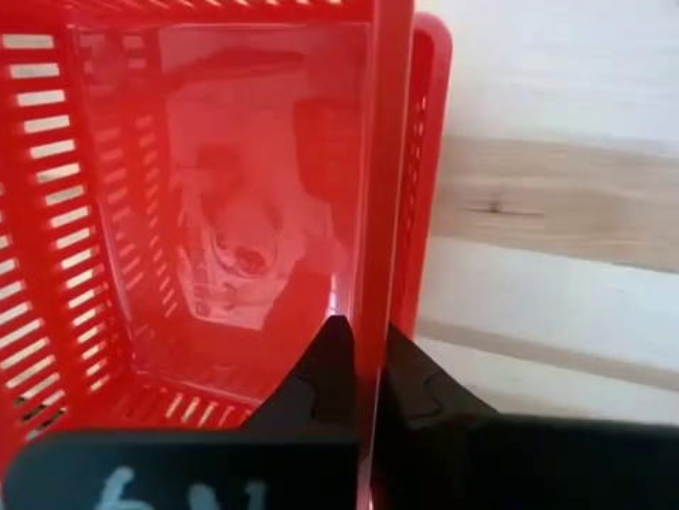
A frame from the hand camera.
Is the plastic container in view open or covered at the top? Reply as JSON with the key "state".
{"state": "open"}
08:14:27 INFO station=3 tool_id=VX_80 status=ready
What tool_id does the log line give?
VX_80
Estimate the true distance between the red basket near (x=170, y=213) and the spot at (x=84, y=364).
~7.8 cm
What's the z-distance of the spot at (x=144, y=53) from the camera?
~17.8 cm
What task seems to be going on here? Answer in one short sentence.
The gripper seems to be grasping a red basket by its side, perhaps to move it.
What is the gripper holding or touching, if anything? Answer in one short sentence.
The gripper's fingers are at the edge of a red basket and appear to be gripping it.
